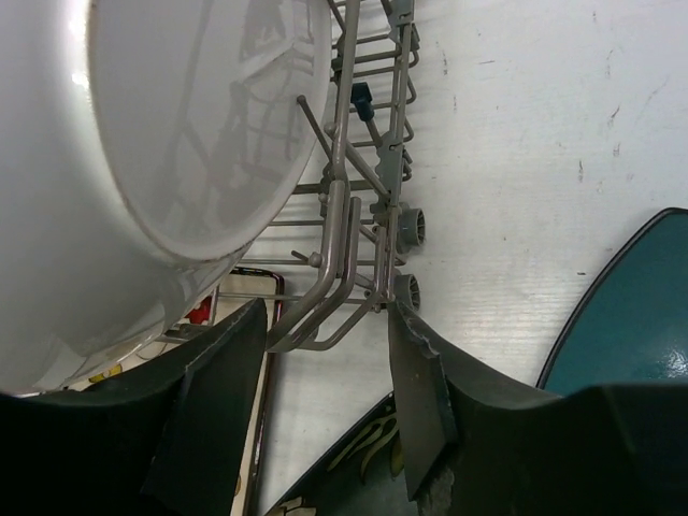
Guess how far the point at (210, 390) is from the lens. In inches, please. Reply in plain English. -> The camera sees the point at (210, 390) at a depth of 3 in.
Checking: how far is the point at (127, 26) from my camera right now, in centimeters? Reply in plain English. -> The point at (127, 26) has a depth from the camera of 9 cm.
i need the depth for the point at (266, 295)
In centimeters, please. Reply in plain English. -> The camera is separated from the point at (266, 295) by 32 cm.
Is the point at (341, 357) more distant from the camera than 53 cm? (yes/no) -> No.
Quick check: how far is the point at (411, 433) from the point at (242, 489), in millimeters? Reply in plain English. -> In the real scene, the point at (411, 433) and the point at (242, 489) are separated by 248 mm, point to point.
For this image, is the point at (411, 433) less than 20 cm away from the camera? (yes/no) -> Yes.
